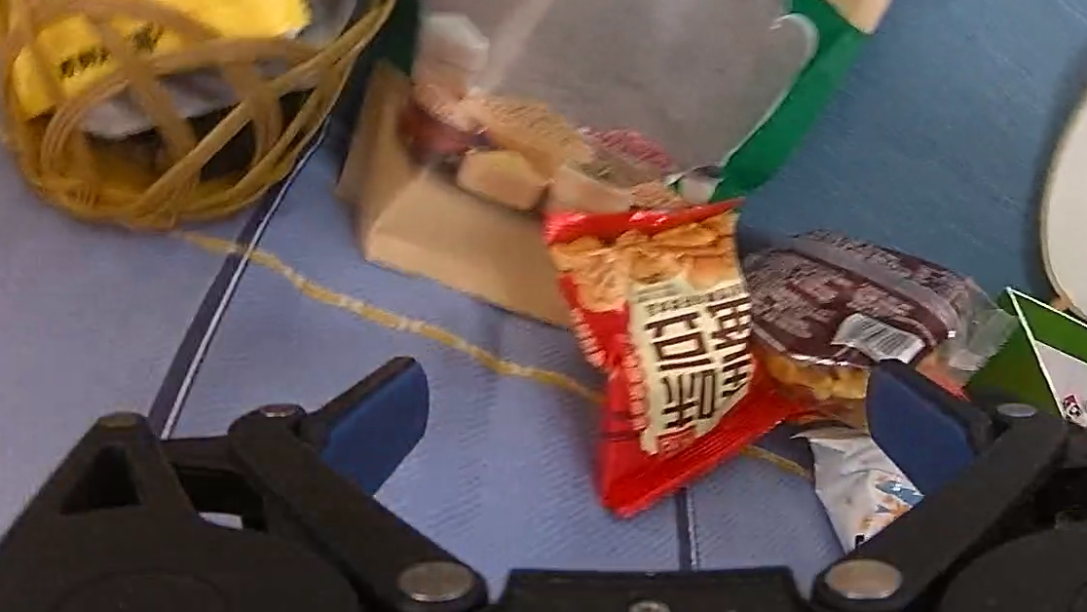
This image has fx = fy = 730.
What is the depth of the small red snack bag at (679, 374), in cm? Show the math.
Real size ≈ 8.8 cm
Opposite edges: (645, 210), (701, 474)
Size in the image = sqrt((701 - 645)^2 + (474 - 210)^2) = 270 px
Depth = focal length * real size / size in the image = 730 * 8.8 / 270 = 23.8 cm
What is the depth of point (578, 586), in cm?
6.1
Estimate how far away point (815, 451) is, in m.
0.261
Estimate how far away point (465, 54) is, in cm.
21.5
